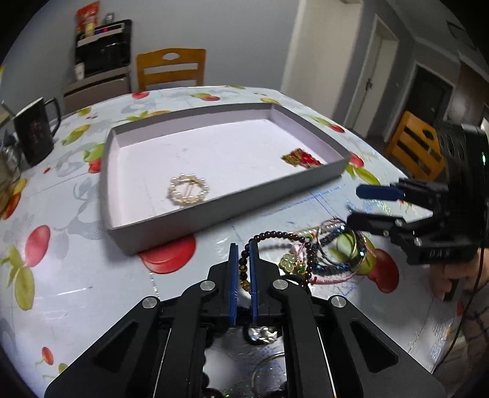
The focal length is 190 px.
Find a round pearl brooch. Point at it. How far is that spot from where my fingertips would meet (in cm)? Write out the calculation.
Where the fingertips would meet: pixel (244, 251), depth ≈ 13.1 cm
Round pearl brooch: pixel (189, 192), depth ≈ 18.5 cm
Ahead = object depth - fingertip depth = 18.5 - 13.1 = 5.4 cm
Right of the fingertips ≈ -5.6 cm
Down from the fingertips ≈ -4.5 cm
Straight-line distance = sqrt(ahead^2 + right^2 + down^2) = sqrt(5.4^2 + (-5.6)^2 + (-4.5)^2) = 9.0 cm
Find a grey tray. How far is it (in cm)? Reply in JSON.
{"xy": [233, 202], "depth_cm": 15.3}
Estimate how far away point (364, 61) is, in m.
1.56
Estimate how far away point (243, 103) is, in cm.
30.1
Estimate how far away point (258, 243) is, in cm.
16.0
